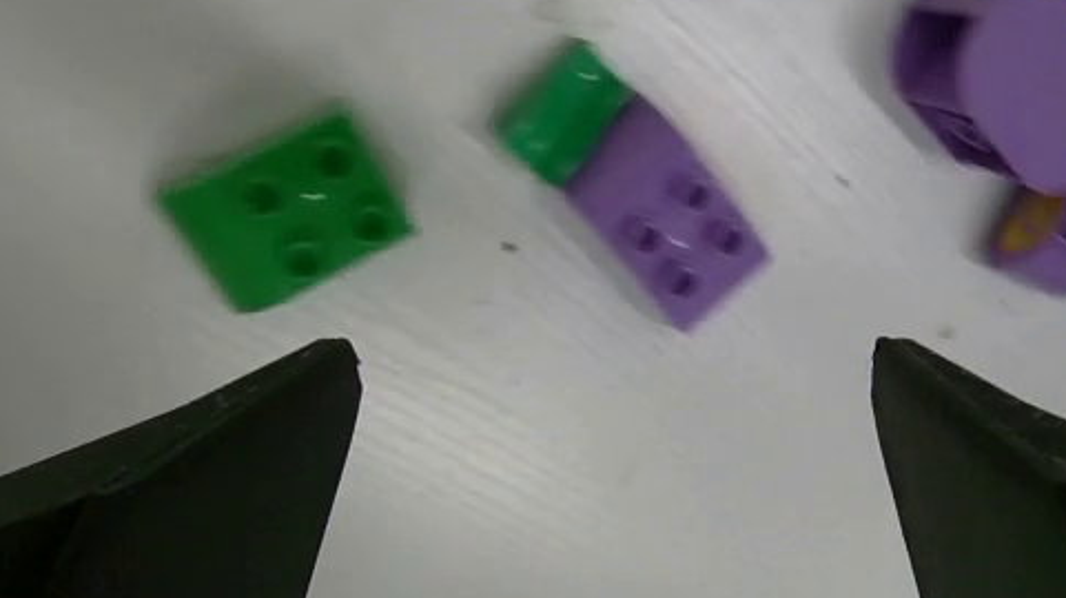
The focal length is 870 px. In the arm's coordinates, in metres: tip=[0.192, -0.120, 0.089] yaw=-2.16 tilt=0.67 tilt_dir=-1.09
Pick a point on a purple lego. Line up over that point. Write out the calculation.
Purple lego: pixel (652, 200)
Spot straight below the gripper: (508, 235)
Offset right in the image ≈ 0.032 m
Offset up in the image ≈ 0.011 m
Image right, in the arm's axes = (cos(yaw), sin(yaw)) = (cos(-2.16), sin(-2.16)) = (-0.556, -0.831)
Image up, in the arm's axes = (-sin(yaw), cos(yaw)) = (0.831, -0.556)
Move = offset right × image right + offset up × image up = 0.032 × (-0.556, -0.831) + 0.011 × (0.831, -0.556) = (-0.009, -0.033) m
Target = tip + move = (0.192, -0.120) + (-0.009, -0.033) = (0.183, -0.153) m
Length of the move = √((-0.009)² + (-0.033)²) = 0.034 m
Lined up before the move (within 0.02 m)? 0.034 ≥ 0.02, so no
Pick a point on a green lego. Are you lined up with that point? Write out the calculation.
Green lego: pixel (559, 118)
Spot straight below the gripper: (508, 235)
Offset right in the image ≈ 0.011 m
Offset up in the image ≈ 0.032 m
Image right, in the arm's axes = (cos(yaw), sin(yaw)) = (cos(-2.16), sin(-2.16)) = (-0.556, -0.831)
Image up, in the arm's axes = (-sin(yaw), cos(yaw)) = (0.831, -0.556)
Move = offset right × image right + offset up × image up = 0.011 × (-0.556, -0.831) + 0.032 × (0.831, -0.556) = (0.020, -0.027) m
Target = tip + move = (0.192, -0.120) + (0.020, -0.027) = (0.212, -0.147) m
Length of the move = √(0.020² + (-0.027)²) = 0.034 m
Lined up (within 0.02 m)? 0.034 ≥ 0.02, so no
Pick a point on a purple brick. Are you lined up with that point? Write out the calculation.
Purple brick: pixel (1062, 244)
Spot straight below the gripper: (508, 235)
Offset right in the image ≈ 0.162 m
Offset up in the image ≈ -0.014 m
Image right, in the arm's axes = (cos(yaw), sin(yaw)) = (cos(-2.16), sin(-2.16)) = (-0.556, -0.831)
Image up, in the arm's axes = (-sin(yaw), cos(yaw)) = (0.831, -0.556)
Move = offset right × image right + offset up × image up = 0.162 × (-0.556, -0.831) + (-0.014) × (0.831, -0.556) = (-0.102, -0.127) m
Target = tip + move = (0.192, -0.120) + (-0.102, -0.127) = (0.090, -0.247) m
Length of the move = √((-0.102)² + (-0.127)²) = 0.163 m
Lined up (within 0.02 m)? 0.163 ≥ 0.02, so no
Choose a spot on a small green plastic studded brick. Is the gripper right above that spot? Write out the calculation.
Small green plastic studded brick: pixel (289, 211)
Spot straight below the gripper: (508, 235)
Offset right in the image ≈ -0.050 m
Offset up in the image ≈ 0.016 m
Image right, in the arm's axes = (cos(yaw), sin(yaw)) = (cos(-2.16), sin(-2.16)) = (-0.556, -0.831)
Image up, in the arm's axes = (-sin(yaw), cos(yaw)) = (0.831, -0.556)
Move = offset right × image right + offset up × image up = -0.050 × (-0.556, -0.831) + 0.016 × (0.831, -0.556) = (0.041, 0.033) m
Target = tip + move = (0.192, -0.120) + (0.041, 0.033) = (0.233, -0.087) m
Length of the move = √(0.041² + 0.033²) = 0.053 m
Lined up (within 0.02 m)? 0.053 ≥ 0.02, so no
